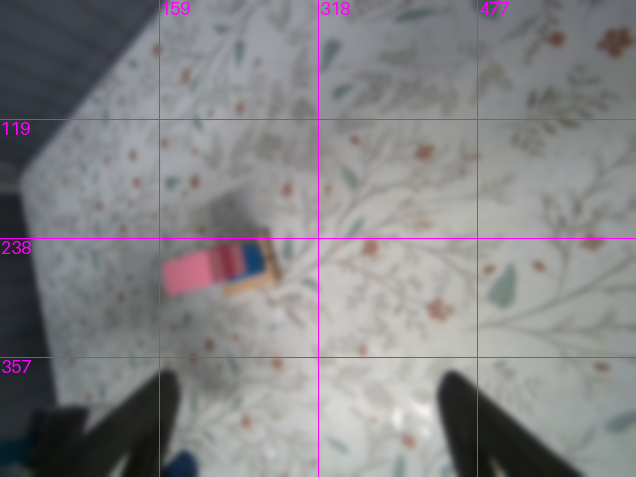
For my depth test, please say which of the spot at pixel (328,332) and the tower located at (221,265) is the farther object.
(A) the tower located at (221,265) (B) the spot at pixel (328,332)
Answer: (B) the spot at pixel (328,332)
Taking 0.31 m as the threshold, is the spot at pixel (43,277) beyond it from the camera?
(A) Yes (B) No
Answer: (A) Yes
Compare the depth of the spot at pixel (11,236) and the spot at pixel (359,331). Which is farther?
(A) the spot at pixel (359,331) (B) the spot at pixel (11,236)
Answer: (B) the spot at pixel (11,236)
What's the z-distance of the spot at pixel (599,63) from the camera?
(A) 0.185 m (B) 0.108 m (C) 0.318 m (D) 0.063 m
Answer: (A) 0.185 m
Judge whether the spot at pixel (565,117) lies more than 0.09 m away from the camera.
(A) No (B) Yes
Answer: (B) Yes
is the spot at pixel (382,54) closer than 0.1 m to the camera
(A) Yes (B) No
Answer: (B) No
